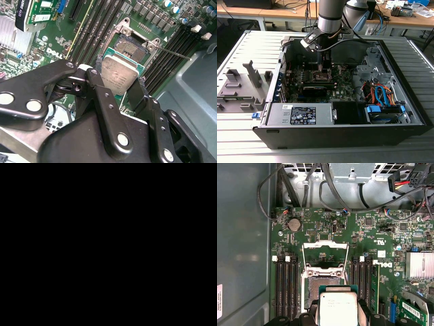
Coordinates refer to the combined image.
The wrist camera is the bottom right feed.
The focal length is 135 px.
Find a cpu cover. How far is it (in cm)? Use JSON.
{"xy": [325, 252], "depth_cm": 22.2}
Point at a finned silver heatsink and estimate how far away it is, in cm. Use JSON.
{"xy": [419, 264], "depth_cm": 21.1}
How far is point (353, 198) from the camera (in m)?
0.235
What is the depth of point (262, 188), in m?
0.192
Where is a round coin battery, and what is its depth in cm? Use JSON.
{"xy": [294, 224], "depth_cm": 21.6}
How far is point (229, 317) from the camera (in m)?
0.133
